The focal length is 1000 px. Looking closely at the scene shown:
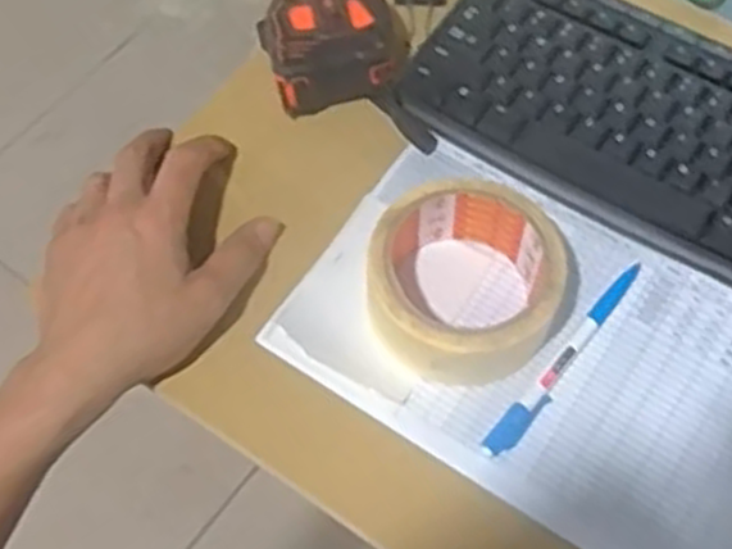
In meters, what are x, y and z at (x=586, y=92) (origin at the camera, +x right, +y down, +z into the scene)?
(0.129, -0.106, 0.592)

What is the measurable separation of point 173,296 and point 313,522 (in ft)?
3.769

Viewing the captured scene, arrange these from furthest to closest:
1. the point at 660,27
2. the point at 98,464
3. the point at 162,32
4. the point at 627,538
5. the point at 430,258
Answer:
the point at 162,32 → the point at 98,464 → the point at 660,27 → the point at 430,258 → the point at 627,538

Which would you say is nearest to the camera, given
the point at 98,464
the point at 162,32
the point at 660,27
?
the point at 660,27

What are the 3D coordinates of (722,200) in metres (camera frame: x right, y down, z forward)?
(0.195, -0.040, 0.557)

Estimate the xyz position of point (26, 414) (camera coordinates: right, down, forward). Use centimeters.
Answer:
(-16.3, 6.8, 47.6)

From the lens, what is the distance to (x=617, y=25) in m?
0.615

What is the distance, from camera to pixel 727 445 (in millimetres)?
511

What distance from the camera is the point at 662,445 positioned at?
511 millimetres

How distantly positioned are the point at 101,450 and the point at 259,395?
1.446 feet

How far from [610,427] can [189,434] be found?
1.199m

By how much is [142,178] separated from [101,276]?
0.070m

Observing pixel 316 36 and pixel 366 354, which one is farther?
pixel 316 36

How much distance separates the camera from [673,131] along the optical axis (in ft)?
1.893

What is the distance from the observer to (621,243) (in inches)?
22.04

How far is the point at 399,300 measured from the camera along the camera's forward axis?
0.497m

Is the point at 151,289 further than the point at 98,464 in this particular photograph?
No

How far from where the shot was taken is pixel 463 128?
58.4cm

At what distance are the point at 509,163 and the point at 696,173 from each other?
0.336ft

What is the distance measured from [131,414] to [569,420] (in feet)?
3.922

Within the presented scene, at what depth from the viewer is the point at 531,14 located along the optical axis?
0.621 m

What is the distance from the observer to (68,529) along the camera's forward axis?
1.548m

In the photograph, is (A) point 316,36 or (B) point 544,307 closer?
(B) point 544,307
